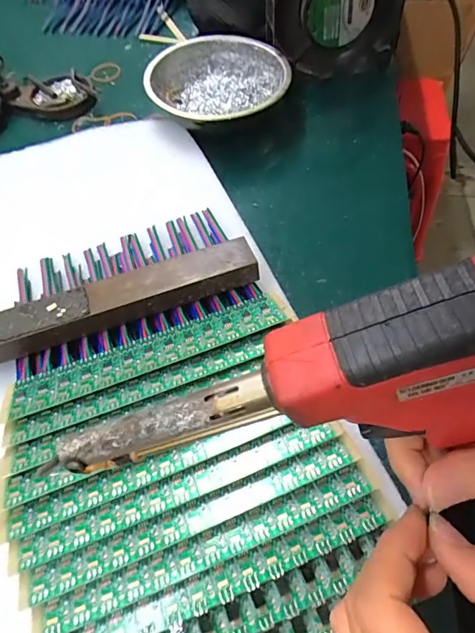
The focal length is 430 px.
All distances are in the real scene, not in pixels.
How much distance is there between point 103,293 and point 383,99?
33.3 cm

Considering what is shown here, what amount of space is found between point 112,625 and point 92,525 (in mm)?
41

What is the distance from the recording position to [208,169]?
354 millimetres

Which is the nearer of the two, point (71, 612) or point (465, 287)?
point (465, 287)

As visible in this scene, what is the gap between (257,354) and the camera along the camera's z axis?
0.233 meters

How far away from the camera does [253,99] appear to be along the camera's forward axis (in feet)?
1.284

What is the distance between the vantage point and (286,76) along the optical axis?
15.16 inches

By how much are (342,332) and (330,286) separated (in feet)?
0.590

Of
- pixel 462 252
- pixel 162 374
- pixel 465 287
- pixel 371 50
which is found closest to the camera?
pixel 465 287

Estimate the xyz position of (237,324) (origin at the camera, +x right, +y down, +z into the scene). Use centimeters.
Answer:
(0.0, 0.5, 24.9)

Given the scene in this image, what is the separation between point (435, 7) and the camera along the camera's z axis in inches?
42.88

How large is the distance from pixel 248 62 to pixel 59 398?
377 millimetres

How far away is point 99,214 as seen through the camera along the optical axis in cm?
39.0

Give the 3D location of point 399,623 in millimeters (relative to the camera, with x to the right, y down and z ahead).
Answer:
(49, 92, 128)

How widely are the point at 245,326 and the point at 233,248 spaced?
55 mm

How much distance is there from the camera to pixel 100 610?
0.184 m

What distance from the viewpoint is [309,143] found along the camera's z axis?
385 mm

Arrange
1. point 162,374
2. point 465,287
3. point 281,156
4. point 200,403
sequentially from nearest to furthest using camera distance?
point 465,287 < point 200,403 < point 162,374 < point 281,156

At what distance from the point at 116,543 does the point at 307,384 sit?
0.453ft

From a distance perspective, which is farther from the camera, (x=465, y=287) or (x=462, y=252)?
(x=462, y=252)

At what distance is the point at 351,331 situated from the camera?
122 mm

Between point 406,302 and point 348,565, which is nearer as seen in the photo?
point 406,302

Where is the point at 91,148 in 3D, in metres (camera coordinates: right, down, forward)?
(-0.130, -0.150, 0.380)
